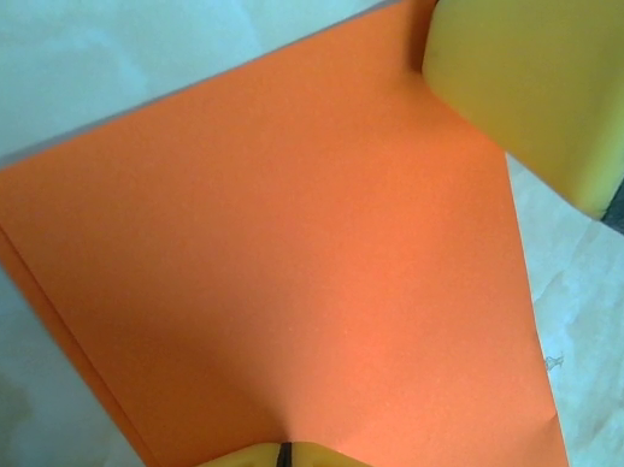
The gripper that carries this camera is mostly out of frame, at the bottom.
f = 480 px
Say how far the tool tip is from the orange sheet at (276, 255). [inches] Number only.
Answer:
1.7
